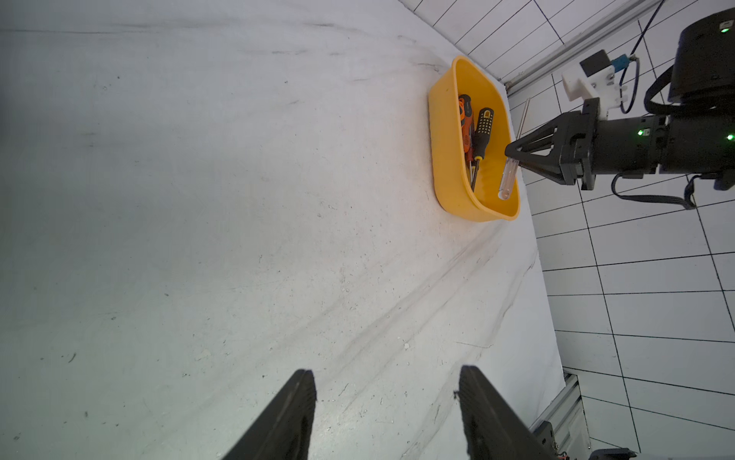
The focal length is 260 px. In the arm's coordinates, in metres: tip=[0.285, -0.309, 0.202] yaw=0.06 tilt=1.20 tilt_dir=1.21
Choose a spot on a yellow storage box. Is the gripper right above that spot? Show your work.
Yellow storage box: at (478, 206)
Spot straight below the gripper: (212, 387)
Offset right in the picture ~ 0.270 m
Offset up in the picture ~ 0.233 m
Picture right, in the arm's axes = (cos(yaw), sin(yaw)) = (cos(0.06), sin(0.06)) = (0.998, 0.060)
Picture up, in the arm's axes = (-sin(yaw), cos(yaw)) = (-0.060, 0.998)
Move = offset right * picture right + offset up * picture up = 0.270 * (0.998, 0.060) + 0.233 * (-0.060, 0.998) = (0.255, 0.249) m
New position = tip + move = (0.285, -0.309) + (0.255, 0.249) = (0.540, -0.060) m
Length of the move = sqrt(0.255**2 + 0.249**2) = 0.356 m
Lined up (within 0.02 m)? 0.356 >= 0.02, so no
